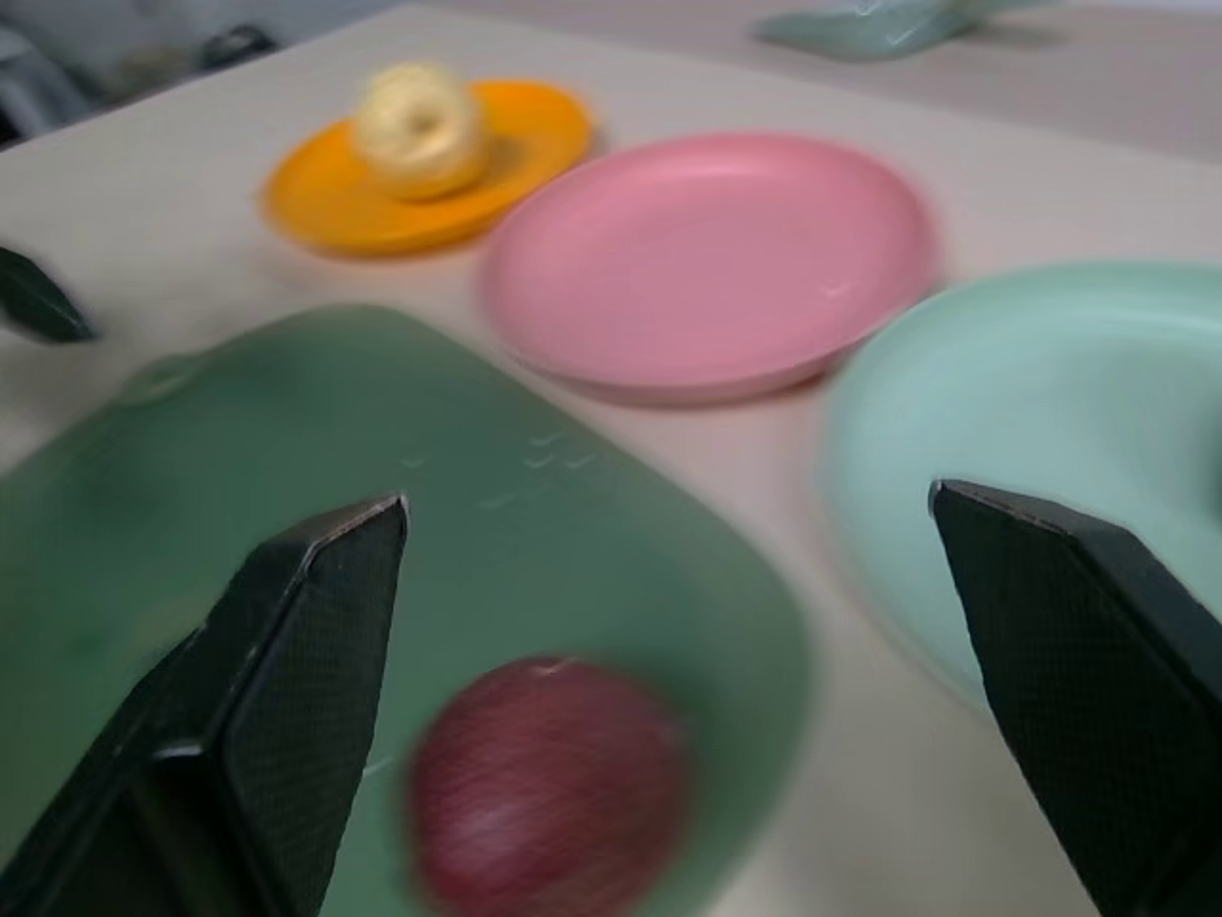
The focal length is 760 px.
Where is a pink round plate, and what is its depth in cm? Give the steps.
Position in the image: (697, 266)
Endpoints: (482, 279), (936, 254)
Apparent size = sqrt((936 - 482)^2 + (279 - 254)^2) = 455 px
Real size ≈ 19.0 cm
Depth = focal length * real size / apparent size = 760 * 19.0 / 455 = 31.7 cm
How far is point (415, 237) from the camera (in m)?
0.384
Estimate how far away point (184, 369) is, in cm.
35.2
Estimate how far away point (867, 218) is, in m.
0.319
